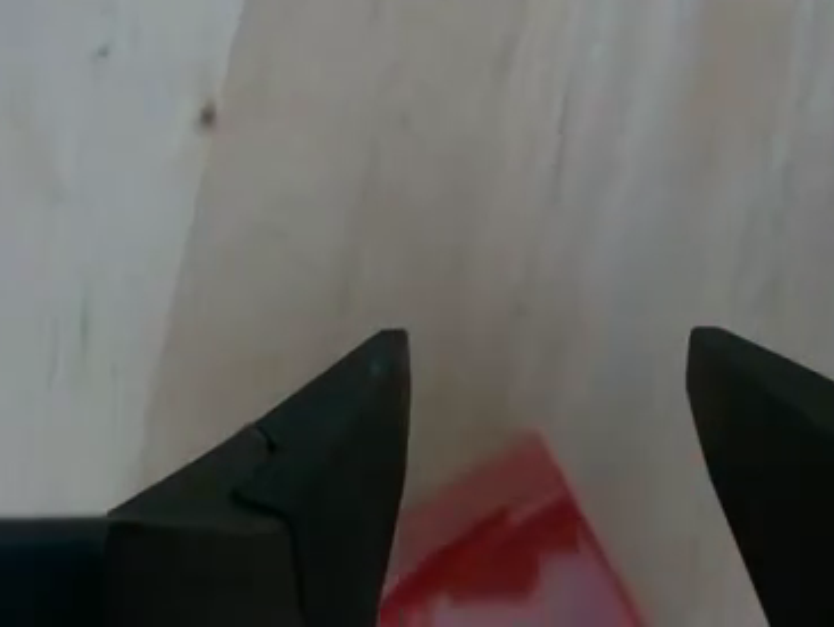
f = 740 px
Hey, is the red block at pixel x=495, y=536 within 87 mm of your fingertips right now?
yes
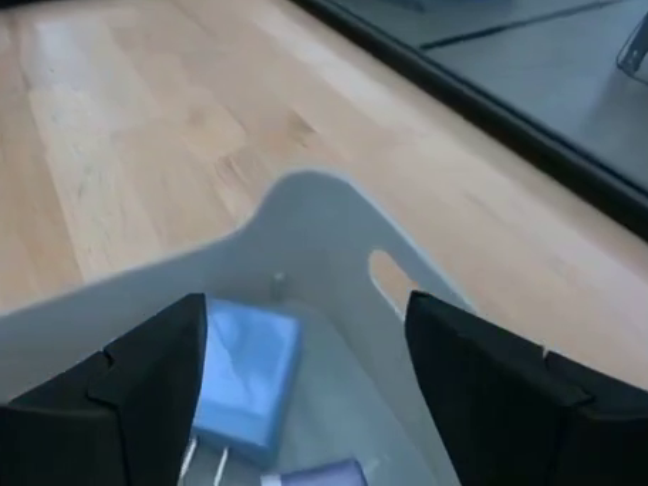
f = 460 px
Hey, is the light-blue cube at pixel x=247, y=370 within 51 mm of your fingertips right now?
no
